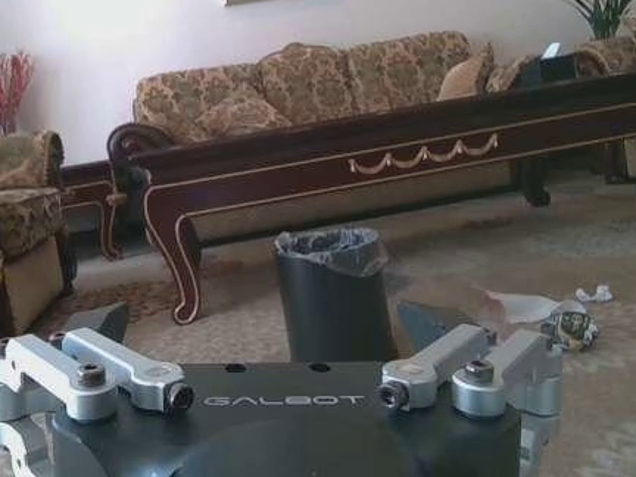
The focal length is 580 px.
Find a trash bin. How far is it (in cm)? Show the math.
Pixel: (329, 268)
Edge pixels: (283, 302), (383, 291)
Span in pixels = √((383 - 283)² + (302 - 291)²) = 101 px
Real span ≈ 19.5 cm
Distance = focal length · real span / span in pixels = 580 · 19.5 / 101 = 112.0 cm
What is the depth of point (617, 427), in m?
0.828
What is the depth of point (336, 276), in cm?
111.1
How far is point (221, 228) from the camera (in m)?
2.846
